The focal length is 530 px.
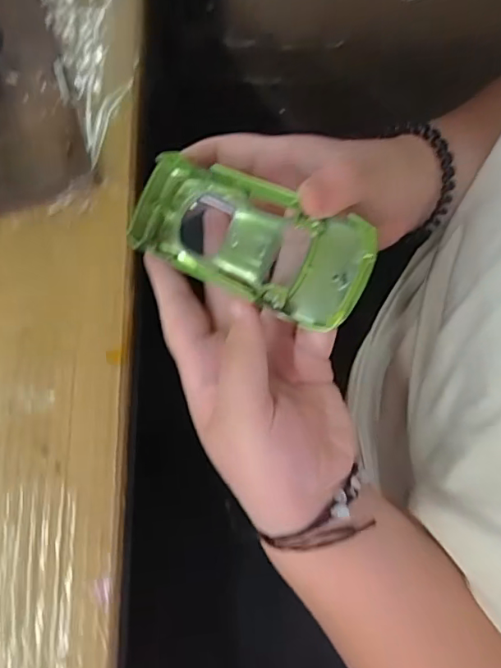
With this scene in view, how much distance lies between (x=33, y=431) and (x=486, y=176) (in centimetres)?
29.6

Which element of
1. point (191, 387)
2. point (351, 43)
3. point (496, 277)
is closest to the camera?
point (191, 387)

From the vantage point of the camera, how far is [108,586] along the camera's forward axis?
0.261m

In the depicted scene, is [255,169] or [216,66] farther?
[216,66]

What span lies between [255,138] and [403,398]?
202 millimetres

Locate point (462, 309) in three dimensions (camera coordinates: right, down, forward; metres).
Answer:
(0.123, -0.014, 0.306)

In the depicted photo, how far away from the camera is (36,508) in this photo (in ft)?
0.870

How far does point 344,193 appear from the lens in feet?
0.784

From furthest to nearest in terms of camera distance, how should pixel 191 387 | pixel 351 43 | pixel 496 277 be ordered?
1. pixel 351 43
2. pixel 496 277
3. pixel 191 387

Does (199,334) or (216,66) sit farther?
(216,66)

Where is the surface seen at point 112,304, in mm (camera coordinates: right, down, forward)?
(-76, -17, 292)

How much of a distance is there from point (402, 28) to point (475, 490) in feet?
1.165

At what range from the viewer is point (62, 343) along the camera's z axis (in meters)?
0.286

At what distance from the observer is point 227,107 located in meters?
0.495

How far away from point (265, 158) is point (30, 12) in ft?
0.604

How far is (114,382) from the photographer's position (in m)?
0.284

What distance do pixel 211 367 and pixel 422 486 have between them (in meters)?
0.150

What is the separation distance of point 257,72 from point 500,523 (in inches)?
16.14

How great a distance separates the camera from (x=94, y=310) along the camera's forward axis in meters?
0.291

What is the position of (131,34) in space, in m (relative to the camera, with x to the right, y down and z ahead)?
(-0.076, -0.191, 0.337)

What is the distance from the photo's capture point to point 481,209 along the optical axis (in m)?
0.316

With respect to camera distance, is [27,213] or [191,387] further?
[27,213]

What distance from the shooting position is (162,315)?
0.267 metres
